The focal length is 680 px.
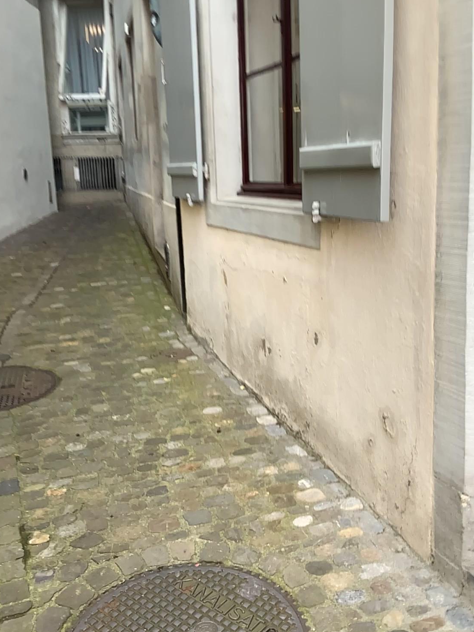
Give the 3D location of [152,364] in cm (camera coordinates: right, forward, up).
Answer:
(-49, 398, -28)

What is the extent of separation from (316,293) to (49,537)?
132cm

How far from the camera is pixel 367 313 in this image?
7.70 feet

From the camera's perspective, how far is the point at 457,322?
1.87 metres

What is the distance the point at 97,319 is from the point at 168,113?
61.2 inches

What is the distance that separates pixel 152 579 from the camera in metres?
2.19

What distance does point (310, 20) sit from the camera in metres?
2.30

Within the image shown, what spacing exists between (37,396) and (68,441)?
0.61 meters

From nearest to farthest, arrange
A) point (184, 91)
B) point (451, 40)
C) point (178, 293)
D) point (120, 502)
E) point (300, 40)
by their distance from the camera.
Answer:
point (451, 40)
point (300, 40)
point (120, 502)
point (184, 91)
point (178, 293)

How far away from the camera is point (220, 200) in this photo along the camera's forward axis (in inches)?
145

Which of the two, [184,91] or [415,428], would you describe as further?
[184,91]

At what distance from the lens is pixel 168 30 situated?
3903mm

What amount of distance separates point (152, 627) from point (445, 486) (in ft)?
3.13

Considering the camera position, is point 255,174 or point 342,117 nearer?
point 342,117

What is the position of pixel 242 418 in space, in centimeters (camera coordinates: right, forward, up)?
(3, 325, -49)

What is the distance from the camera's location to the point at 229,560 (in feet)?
7.42

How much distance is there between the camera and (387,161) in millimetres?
2017

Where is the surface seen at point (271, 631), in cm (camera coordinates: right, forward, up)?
(10, 195, -90)

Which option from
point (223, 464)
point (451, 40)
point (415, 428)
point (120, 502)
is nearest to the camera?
point (451, 40)

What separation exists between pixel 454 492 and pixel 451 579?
30 centimetres

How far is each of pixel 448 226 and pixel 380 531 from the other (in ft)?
3.67

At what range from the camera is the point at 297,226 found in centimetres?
276

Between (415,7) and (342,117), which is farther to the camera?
(342,117)
